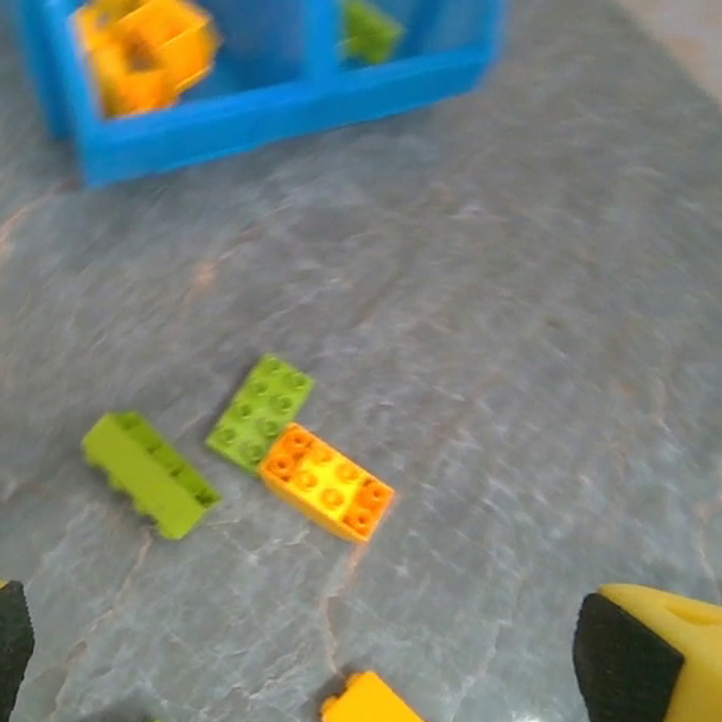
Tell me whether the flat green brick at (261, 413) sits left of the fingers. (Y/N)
Y
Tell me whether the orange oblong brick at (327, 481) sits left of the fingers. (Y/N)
N
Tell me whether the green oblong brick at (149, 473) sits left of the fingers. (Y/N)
Y
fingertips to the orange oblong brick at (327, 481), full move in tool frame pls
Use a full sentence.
Shift 0.5 inches to the right, 4.3 inches down and 7.5 inches forward.
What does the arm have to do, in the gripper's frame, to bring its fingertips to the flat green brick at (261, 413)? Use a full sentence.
Go 0.9 inches to the left, 3.4 inches down and 8.7 inches forward.
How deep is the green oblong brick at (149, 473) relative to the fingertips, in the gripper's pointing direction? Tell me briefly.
Around 6.5 inches to go.
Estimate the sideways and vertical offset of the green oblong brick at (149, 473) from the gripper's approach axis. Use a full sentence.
It's 2.7 inches to the left and 3.4 inches down in the gripper's frame.
